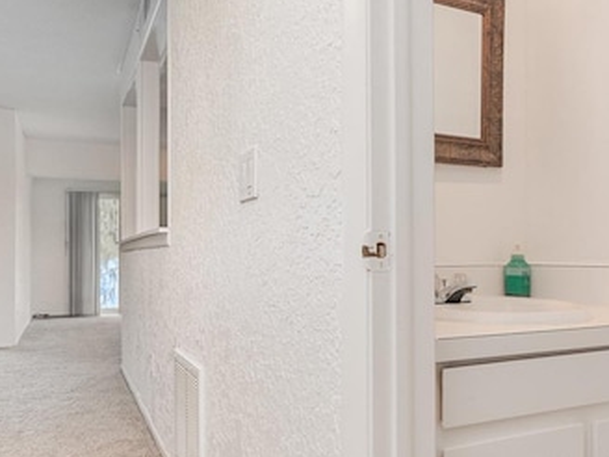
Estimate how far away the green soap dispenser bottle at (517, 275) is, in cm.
186.4
